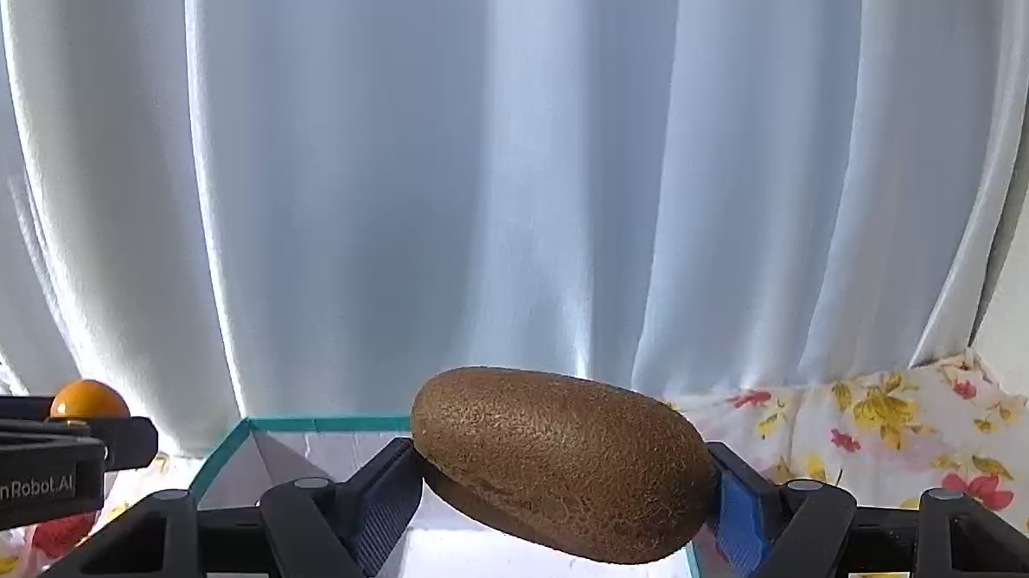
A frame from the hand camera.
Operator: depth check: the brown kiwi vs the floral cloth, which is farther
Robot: That's the floral cloth.
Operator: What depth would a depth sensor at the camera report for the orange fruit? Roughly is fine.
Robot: It's roughly 174 mm from the lens.
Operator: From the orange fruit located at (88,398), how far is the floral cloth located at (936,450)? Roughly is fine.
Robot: The distance is about 597 mm.
